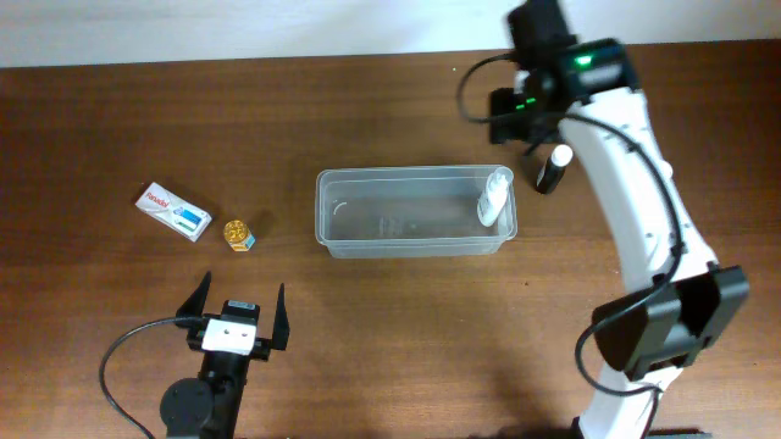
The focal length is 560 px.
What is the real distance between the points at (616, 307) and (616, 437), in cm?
22.6
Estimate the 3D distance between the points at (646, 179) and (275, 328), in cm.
46.8
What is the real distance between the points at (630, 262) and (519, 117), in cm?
26.0
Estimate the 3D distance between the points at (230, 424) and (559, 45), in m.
0.570
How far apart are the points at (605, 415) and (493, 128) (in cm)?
36.9
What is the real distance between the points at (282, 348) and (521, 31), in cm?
50.4
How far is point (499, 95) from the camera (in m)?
0.702
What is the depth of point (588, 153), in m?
0.522
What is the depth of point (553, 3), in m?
0.579
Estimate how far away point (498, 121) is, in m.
0.701
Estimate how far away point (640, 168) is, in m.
0.484
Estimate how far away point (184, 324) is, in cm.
70.1
